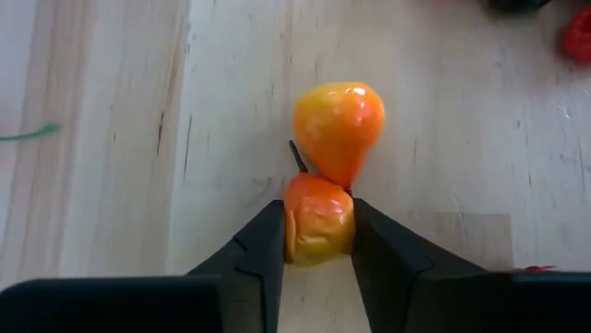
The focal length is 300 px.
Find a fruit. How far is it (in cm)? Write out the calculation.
Position in the image: (339, 109)
Edges: (313, 162), (359, 82)
Size in the image = √((359 − 313)² + (162 − 82)²) = 92 px
Actual size ≈ 3.0 cm
Distance from the camera = focal length × actual size / size in the image = 300 × 3.0 / 92 = 9.8 cm
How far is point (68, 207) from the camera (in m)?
0.123
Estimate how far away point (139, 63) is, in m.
0.130
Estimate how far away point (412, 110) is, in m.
0.121
